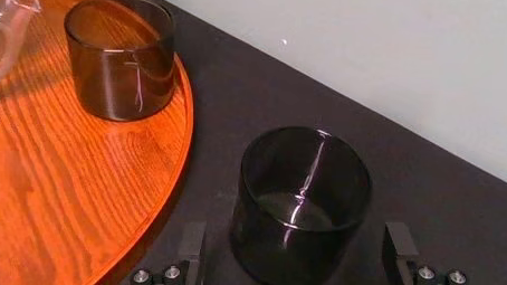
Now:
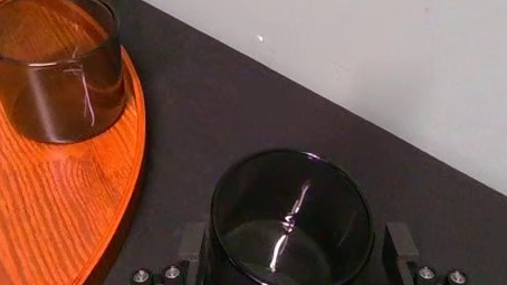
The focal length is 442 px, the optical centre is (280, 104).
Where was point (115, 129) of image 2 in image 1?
[166, 111]
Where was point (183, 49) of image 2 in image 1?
[218, 50]
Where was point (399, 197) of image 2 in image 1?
[405, 175]
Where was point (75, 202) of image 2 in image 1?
[137, 167]
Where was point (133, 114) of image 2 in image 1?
[180, 101]
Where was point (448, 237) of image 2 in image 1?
[447, 209]
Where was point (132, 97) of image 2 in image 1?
[179, 88]
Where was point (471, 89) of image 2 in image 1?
[468, 84]
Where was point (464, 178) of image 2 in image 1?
[462, 163]
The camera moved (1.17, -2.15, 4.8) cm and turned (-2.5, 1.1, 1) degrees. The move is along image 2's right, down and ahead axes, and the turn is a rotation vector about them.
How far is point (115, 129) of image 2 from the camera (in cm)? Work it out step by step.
Same point in image 1: (166, 111)
Lens distortion: small
Corrected for the turn = (166, 111) rotated by (2.5, -1.1, -1) degrees = (157, 94)
Shift in x = 157 - 115 = 42 px
Pixels from centre = 157 - 280 = -123 px
Depth = (focal length × move right - pixels from centre × move ahead) / shift = (442 × 1.17 - (-123) × 4.8) / 42 = (517.14 - (-590.4)) / 42 = 1107.54 / 42 = 26.4 cm
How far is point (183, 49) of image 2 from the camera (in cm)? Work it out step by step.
Same point in image 1: (218, 50)
Lens distortion: small
Corrected for the turn = (218, 50) rotated by (2.5, -1.1, -1) degrees = (208, 31)
Shift in x = 208 - 183 = 25 px
Pixels from centre = 208 - 280 = -72 px
Depth = (focal length × move right - pixels from centre × move ahead) / shift = (442 × 1.17 - (-72) × 4.8) / 25 = (517.14 - (-345.6)) / 25 = 862.74 / 25 = 34.5 cm
